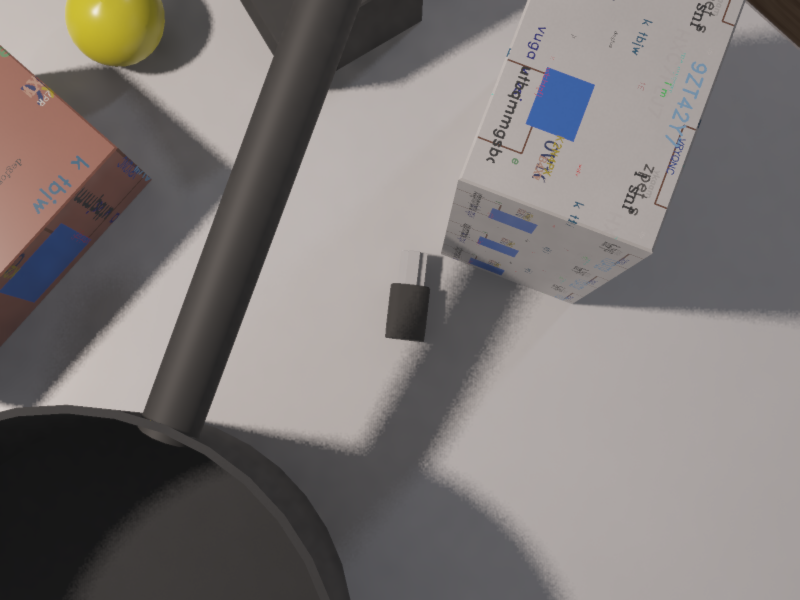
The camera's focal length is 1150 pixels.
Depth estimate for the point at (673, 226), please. Roughly 52.0 centimetres from the viewpoint.
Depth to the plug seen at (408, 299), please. Approximately 50.4 centimetres.
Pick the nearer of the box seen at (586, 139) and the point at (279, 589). That's the box seen at (586, 139).
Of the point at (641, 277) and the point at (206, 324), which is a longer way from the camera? Farther: the point at (641, 277)
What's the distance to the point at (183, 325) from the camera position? 39.6 centimetres or so.
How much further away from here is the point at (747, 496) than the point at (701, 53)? Just about 15.5 centimetres.
